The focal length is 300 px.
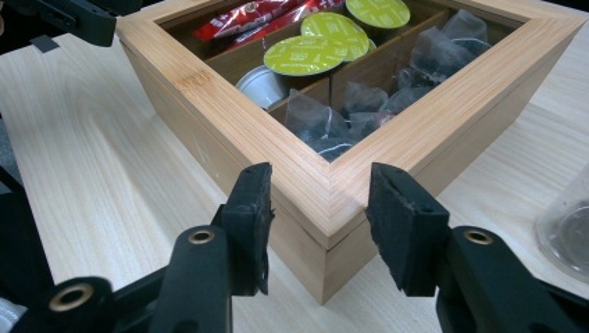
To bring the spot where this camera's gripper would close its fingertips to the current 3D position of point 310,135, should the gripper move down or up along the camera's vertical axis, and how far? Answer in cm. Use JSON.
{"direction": "up", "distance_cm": 2.6}

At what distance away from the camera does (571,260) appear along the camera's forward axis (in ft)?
0.556

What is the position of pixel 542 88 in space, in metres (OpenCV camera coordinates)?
(0.237, -0.075, 0.284)

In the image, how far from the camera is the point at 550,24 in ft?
0.614

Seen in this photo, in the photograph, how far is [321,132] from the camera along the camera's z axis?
16.4 cm

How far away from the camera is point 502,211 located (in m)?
0.203

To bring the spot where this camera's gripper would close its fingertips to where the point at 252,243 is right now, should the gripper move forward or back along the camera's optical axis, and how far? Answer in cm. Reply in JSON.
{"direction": "back", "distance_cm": 4.0}

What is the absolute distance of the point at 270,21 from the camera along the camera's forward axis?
0.243 m

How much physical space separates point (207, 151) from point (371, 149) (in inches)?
4.22

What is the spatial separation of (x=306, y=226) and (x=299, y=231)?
1.2 cm

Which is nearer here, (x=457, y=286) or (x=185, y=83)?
(x=457, y=286)

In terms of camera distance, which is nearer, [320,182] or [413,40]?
[320,182]

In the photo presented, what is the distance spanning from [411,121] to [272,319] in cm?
12.9

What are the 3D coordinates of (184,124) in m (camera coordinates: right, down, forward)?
(-0.074, -0.029, 0.205)

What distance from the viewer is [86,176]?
0.786 ft

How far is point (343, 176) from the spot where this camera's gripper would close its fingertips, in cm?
1.3

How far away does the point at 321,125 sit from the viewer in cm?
16.4

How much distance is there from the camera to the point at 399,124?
13.7cm

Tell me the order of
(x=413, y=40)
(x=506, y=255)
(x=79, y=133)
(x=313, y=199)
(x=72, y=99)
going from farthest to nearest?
(x=72, y=99) > (x=79, y=133) > (x=413, y=40) > (x=313, y=199) > (x=506, y=255)

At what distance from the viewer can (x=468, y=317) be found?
6.4 cm

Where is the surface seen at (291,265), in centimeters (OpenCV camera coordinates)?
(-0.1, 5.8, 17.6)

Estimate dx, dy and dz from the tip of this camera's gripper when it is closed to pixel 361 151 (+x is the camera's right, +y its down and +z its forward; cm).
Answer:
(2.0, -1.5, 1.5)

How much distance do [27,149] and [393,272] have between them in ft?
1.057

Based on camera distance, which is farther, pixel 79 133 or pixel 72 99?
pixel 72 99

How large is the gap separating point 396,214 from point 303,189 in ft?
0.148

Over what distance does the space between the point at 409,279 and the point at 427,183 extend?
10.1 cm

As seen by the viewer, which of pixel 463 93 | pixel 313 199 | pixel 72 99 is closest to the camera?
pixel 313 199
